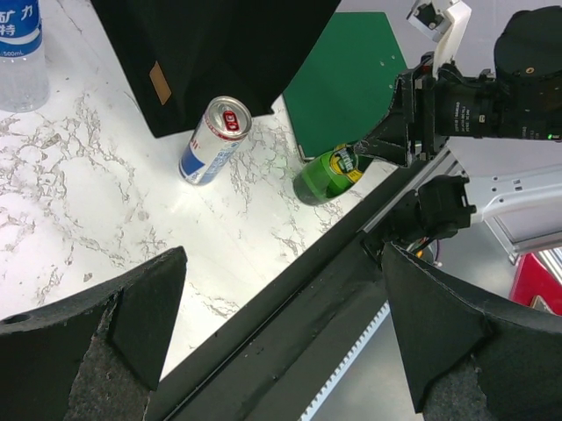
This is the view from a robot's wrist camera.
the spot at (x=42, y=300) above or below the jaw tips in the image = below
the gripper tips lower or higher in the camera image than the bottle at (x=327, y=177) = lower
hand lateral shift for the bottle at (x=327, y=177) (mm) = 61 right
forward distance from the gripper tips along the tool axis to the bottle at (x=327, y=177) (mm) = 270
